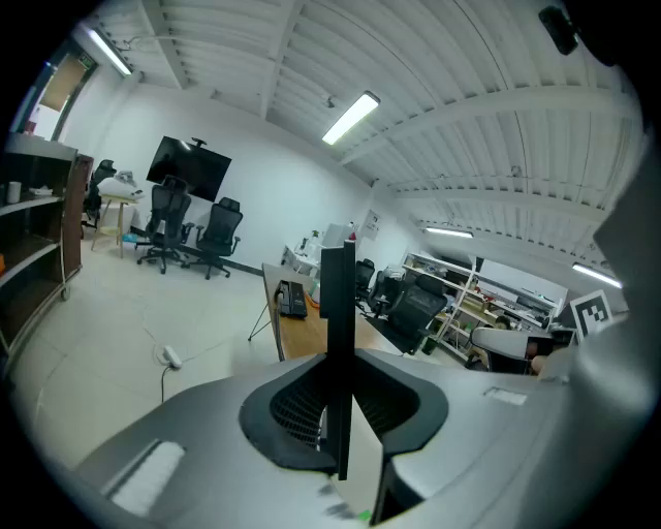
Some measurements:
### Give me the depth of the point at <390, 158>.
A: 0.8 m
B: 1.3 m
C: 2.1 m
C

### Give the depth of the point at <216, 188> relative to the camera.
A: 3.4 m
B: 1.7 m
B

### At what distance from the camera does the point at <401, 201> appear?
A: 1.6 m
B: 3.3 m
B

### How far away does the point at <250, 284> sit from the point where this was shot?
A: 2.1 m
B: 0.7 m
C: 1.2 m
A

### Let me know the depth of the point at <284, 165>.
A: 0.6 m
B: 1.1 m
C: 2.3 m
C

### For this image, determine the depth of the point at <321, 230>.
A: 0.7 m
B: 2.9 m
C: 1.5 m
D: 5.7 m
B

